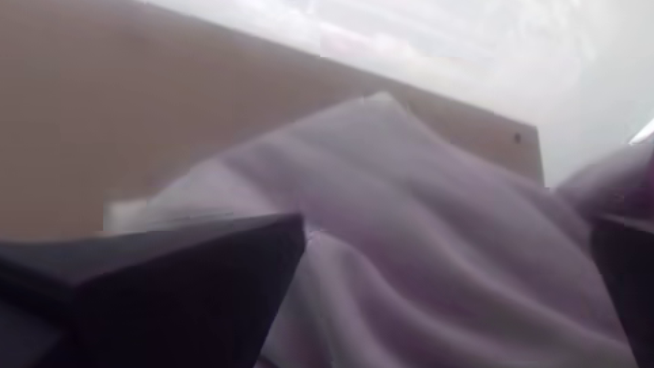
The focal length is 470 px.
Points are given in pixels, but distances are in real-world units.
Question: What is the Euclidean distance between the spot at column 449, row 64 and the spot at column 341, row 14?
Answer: Around 6.0 in.

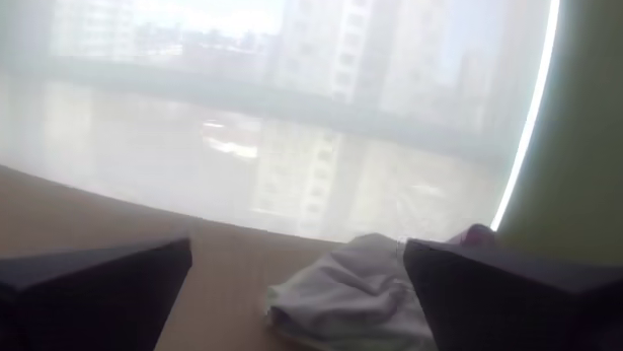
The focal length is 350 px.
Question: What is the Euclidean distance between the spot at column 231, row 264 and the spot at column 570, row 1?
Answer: Around 34.7 in.

